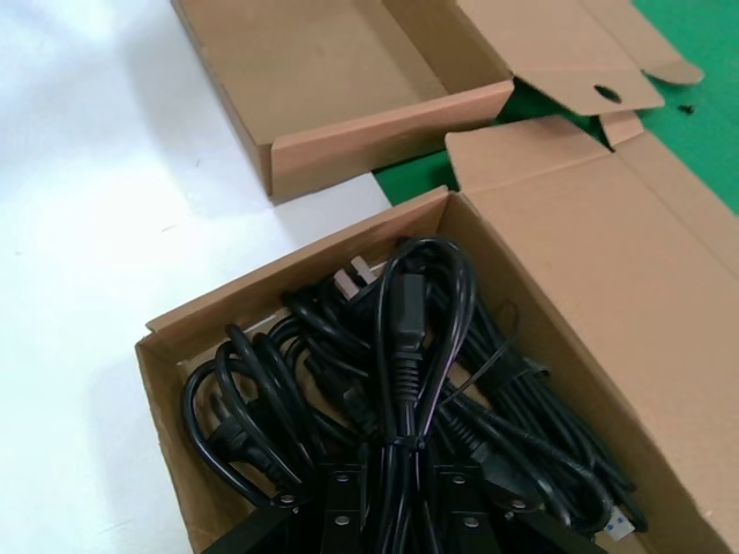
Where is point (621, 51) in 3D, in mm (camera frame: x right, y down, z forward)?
(227, -208, 406)

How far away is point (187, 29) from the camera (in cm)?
34.5

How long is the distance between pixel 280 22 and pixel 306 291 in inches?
9.96

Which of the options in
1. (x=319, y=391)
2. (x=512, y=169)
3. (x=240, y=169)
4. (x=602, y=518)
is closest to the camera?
(x=602, y=518)

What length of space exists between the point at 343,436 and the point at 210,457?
66mm

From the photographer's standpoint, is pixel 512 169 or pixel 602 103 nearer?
pixel 512 169

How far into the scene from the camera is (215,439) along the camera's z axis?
216 mm

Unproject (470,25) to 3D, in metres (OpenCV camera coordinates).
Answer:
(0.073, -0.188, 0.331)

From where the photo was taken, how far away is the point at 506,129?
31.8cm

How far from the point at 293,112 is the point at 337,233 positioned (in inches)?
5.63

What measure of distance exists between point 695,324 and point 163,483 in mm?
315

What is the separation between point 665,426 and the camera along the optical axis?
21.7 centimetres

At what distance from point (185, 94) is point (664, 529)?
405mm

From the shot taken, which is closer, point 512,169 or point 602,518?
point 602,518

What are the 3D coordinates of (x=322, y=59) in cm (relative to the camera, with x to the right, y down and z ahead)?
(-4.0, -17.8, 36.3)

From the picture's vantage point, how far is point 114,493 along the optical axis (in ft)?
0.75

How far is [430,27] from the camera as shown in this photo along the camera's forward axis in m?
0.36

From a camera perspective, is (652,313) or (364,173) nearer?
(652,313)

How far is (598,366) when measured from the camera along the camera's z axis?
8.89 inches

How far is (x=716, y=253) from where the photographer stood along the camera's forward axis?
1.067 ft

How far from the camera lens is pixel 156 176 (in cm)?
30.8

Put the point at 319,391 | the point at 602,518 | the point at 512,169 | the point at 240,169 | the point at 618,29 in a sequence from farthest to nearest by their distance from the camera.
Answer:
the point at 618,29
the point at 240,169
the point at 512,169
the point at 319,391
the point at 602,518

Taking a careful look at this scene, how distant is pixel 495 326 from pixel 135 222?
23.6 cm
